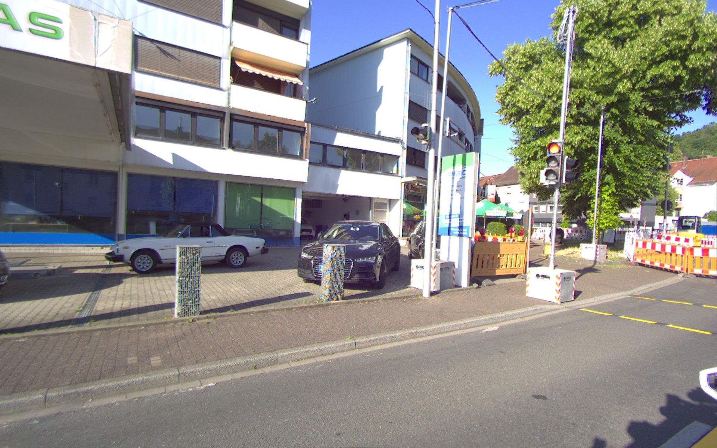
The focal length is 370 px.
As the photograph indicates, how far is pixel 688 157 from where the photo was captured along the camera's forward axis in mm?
76277

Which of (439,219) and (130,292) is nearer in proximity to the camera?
(130,292)

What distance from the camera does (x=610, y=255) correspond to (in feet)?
51.5

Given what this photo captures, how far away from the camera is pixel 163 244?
9.47m

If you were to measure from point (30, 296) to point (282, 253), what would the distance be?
27.0 ft

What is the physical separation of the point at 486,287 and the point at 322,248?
413 centimetres

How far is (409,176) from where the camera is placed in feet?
68.8

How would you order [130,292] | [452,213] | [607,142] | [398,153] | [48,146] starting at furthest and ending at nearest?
[398,153] → [607,142] → [48,146] → [452,213] → [130,292]

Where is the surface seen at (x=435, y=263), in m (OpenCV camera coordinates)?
(1.63, 0.77, 8.01)

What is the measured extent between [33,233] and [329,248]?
12.9 m

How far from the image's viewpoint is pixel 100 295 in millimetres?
6515

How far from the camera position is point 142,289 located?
6.99 metres

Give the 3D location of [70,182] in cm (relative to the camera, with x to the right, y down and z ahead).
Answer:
(-1072, -156, 1355)

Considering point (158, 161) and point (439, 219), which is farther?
point (158, 161)

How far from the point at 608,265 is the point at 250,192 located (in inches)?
595

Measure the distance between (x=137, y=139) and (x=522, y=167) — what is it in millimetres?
15960

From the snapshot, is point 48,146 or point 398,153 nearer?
point 48,146

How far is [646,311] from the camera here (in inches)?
265

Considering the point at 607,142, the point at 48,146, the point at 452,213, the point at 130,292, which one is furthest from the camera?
the point at 607,142

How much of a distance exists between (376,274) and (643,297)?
6108 millimetres

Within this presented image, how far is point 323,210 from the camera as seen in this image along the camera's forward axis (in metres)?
26.0

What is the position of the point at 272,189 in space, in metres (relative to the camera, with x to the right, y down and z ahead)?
(-4.26, -1.72, 17.65)

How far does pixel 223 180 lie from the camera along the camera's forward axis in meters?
16.4
